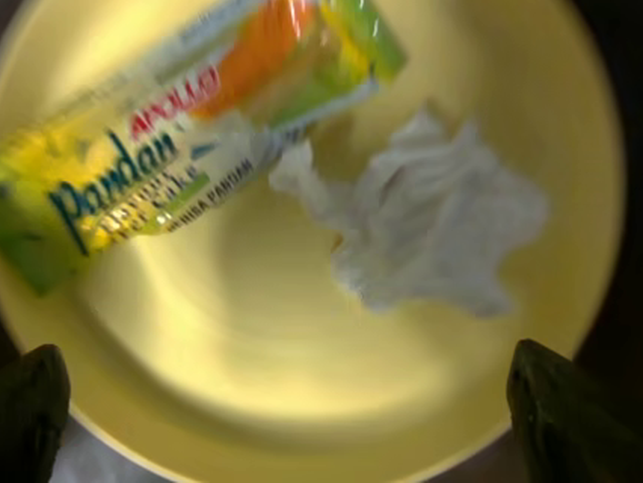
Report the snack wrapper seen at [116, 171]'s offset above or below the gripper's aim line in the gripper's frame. Move the gripper 0.8 in up.
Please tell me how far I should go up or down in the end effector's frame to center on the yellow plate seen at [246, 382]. You'd move 1.6 in down.
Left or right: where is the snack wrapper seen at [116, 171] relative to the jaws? It's left for the snack wrapper seen at [116, 171].
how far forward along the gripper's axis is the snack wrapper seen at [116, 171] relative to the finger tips About 2.5 in along the axis.
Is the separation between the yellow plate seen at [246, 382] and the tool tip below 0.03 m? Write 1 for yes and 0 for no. 0
